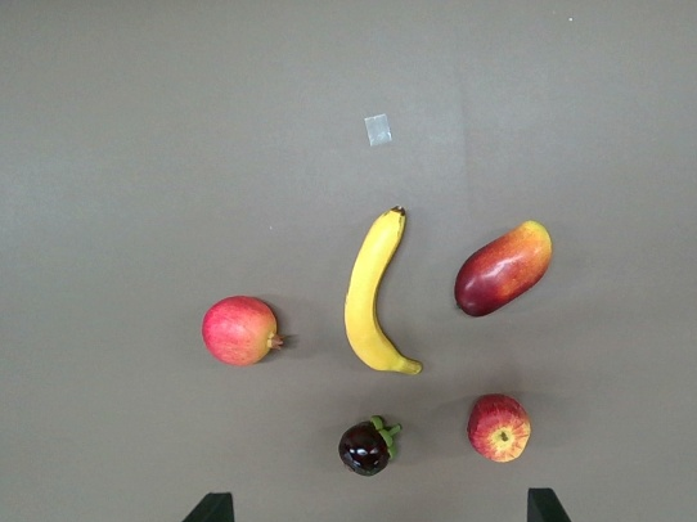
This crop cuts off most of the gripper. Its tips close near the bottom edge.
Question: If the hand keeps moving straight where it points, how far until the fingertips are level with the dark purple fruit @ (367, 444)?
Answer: About 38.7 cm

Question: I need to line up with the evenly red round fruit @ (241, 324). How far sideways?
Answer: Left by 17.4 cm

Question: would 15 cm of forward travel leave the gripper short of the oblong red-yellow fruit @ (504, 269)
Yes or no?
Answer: Yes

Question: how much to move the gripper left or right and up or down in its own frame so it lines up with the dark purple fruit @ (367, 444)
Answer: Left by 4.5 cm, down by 11.8 cm

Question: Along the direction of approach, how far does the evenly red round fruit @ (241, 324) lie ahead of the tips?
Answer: About 36.2 cm

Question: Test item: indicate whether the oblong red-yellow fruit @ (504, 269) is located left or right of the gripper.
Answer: Right

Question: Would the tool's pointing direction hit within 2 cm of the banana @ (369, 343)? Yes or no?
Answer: No

